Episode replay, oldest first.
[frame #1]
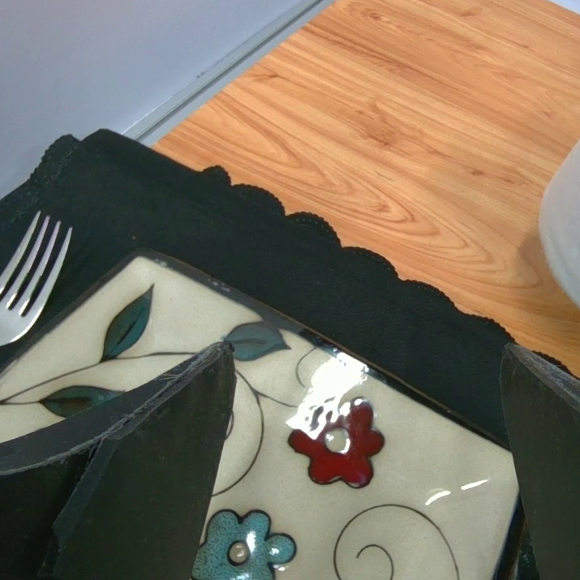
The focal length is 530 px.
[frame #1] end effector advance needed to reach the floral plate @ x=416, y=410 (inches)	1
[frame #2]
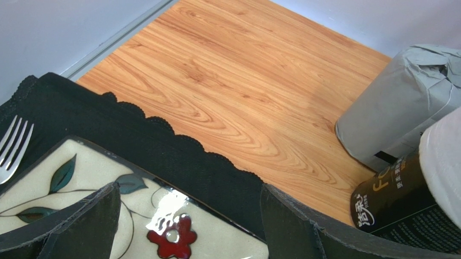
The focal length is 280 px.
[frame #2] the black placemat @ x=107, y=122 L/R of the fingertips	left
